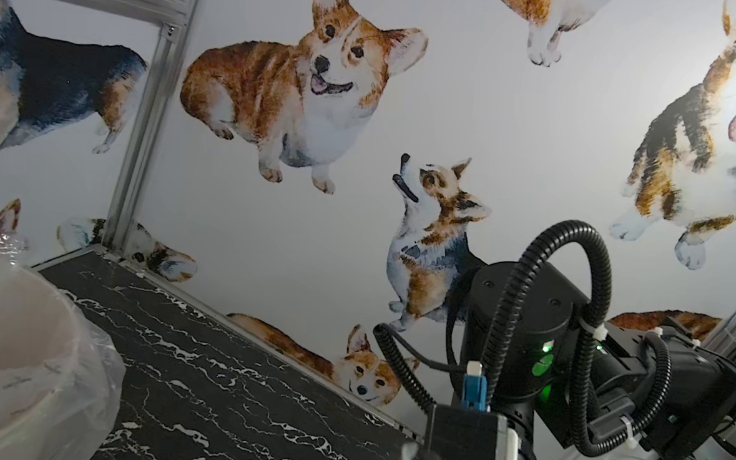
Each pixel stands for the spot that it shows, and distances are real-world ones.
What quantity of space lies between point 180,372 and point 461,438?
610 millimetres

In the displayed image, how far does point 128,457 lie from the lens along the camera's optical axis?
1.729 feet

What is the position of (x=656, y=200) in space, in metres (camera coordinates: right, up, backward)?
(0.461, 0.044, -0.620)

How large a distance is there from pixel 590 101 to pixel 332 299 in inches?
21.56

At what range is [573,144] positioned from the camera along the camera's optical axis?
0.638m

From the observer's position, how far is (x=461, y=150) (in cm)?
68.7

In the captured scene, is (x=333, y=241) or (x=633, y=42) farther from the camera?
(x=333, y=241)

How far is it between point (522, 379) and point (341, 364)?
64.9cm

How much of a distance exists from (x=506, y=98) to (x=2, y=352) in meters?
0.645

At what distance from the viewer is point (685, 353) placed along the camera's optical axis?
337 millimetres

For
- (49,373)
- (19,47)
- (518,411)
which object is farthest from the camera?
(19,47)

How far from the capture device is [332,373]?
0.845 metres

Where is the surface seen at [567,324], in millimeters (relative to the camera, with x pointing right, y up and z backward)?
(113, -50, -223)

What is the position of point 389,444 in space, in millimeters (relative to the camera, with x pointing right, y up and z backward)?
(41, -351, -724)

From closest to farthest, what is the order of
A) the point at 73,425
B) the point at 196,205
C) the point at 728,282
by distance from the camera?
the point at 73,425
the point at 728,282
the point at 196,205

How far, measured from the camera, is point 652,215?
0.626 meters

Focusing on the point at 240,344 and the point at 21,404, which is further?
the point at 240,344

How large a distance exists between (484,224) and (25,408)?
0.601 metres

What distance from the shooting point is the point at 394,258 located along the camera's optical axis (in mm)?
758

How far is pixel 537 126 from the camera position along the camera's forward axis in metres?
0.647

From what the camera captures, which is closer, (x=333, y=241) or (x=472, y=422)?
(x=472, y=422)

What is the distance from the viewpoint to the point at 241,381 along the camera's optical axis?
0.697 metres

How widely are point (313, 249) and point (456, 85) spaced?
0.372 m
